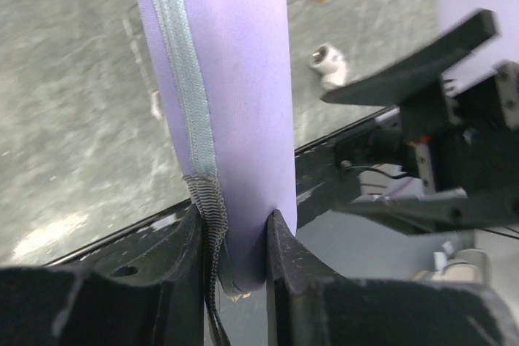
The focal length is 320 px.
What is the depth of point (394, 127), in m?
0.574
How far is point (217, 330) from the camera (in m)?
0.120
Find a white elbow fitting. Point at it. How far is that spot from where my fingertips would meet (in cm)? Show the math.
Where the fingertips would meet: at (242, 213), depth ≈ 14.9 cm
White elbow fitting: at (328, 63), depth ≈ 44.5 cm
Forward = object depth - fingertip depth = 44.5 - 14.9 = 29.6 cm
Right of the fingertips ≈ 10.9 cm
Down from the fingertips ≈ -17.6 cm
Straight-line distance = sqrt(forward^2 + right^2 + down^2) = sqrt(29.6^2 + 10.9^2 + (-17.6)^2) = 36.1 cm
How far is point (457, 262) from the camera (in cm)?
72.8
